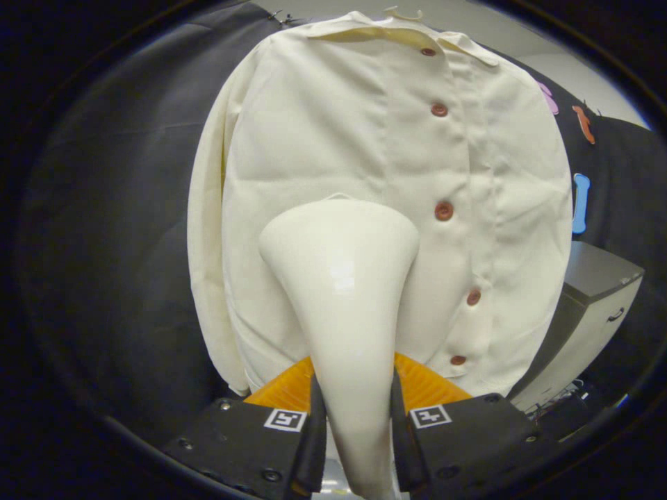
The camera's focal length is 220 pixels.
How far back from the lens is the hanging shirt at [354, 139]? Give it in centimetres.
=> 13.7 cm
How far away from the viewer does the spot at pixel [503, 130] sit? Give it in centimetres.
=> 12.4 cm
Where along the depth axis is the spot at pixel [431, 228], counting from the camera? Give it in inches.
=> 5.7 in
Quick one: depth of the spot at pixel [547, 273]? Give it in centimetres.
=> 14.7 cm
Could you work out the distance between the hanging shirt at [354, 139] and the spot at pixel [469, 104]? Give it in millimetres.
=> 110 mm
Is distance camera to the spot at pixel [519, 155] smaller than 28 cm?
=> yes
